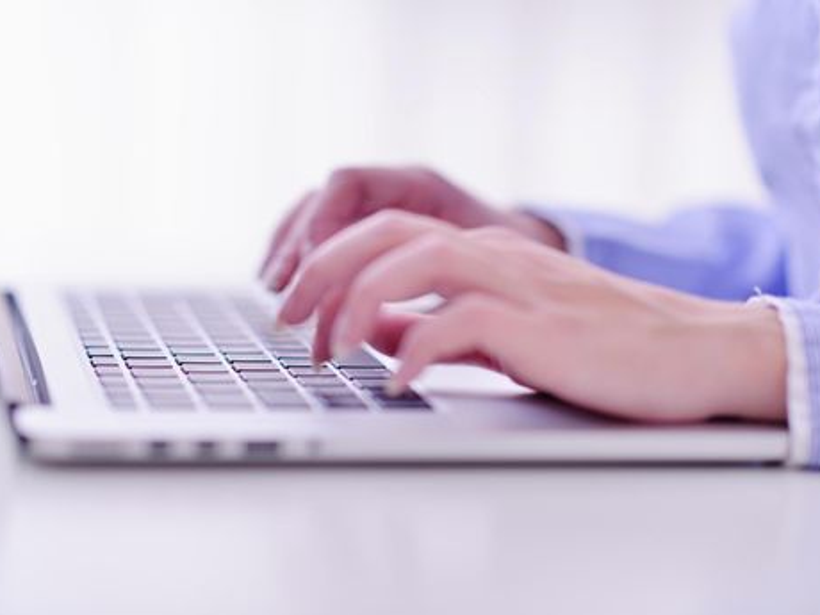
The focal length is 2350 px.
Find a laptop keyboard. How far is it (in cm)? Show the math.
Pixel: (216, 357)
Edges: (77, 332), (426, 403)
Apparent span = √((426 − 77)² + (403 − 332)²) = 356 px
Physical span ≈ 11.5 cm
Distance from the camera = focal length × physical span ÷ apparent span = 2350 × 11.5 ÷ 356 = 75.9 cm
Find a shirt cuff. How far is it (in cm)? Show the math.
Pixel: (794, 382)
Edges: (781, 300), (804, 466)
Apparent span = √((804 − 781)² + (466 − 300)²) = 168 px
Physical span ≈ 4.9 cm
Distance from the camera = focal length × physical span ÷ apparent span = 2350 × 4.9 ÷ 168 = 68.5 cm
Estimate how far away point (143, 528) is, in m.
0.578
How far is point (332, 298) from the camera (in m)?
0.693
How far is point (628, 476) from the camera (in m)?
0.655
